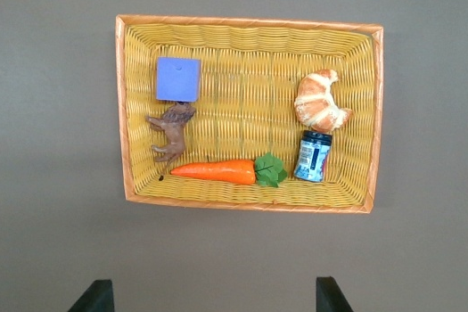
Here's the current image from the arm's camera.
Question: Edge to edge, how wide is the yellow basket near (256,60)?
(A) 15.6 inches (B) 7.7 inches (C) 3.8 inches (D) 31.5 inches
Answer: A

